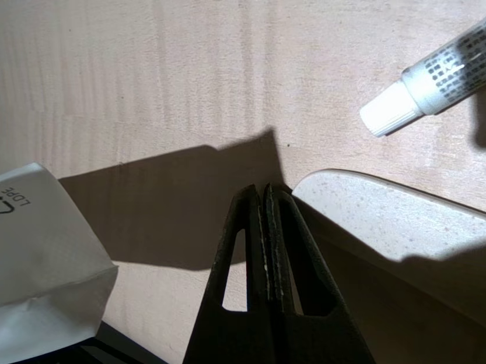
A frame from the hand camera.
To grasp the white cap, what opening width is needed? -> About 0.012 m across.
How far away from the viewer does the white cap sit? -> It's about 0.087 m away.
